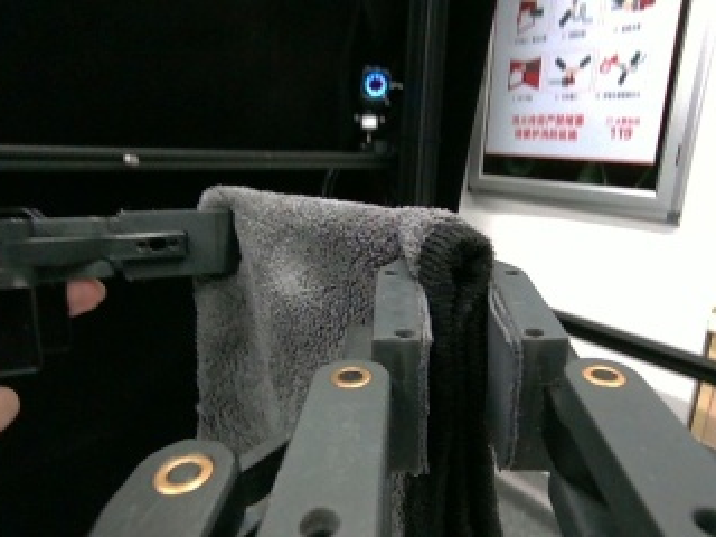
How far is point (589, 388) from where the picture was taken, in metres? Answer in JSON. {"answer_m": 0.065}
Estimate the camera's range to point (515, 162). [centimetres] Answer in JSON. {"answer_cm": 136.7}
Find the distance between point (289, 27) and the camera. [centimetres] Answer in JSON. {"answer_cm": 111.1}
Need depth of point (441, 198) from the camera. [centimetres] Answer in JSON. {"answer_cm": 133.8}
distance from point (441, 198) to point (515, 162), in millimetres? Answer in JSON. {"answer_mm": 250}
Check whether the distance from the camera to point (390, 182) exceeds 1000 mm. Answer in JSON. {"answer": true}
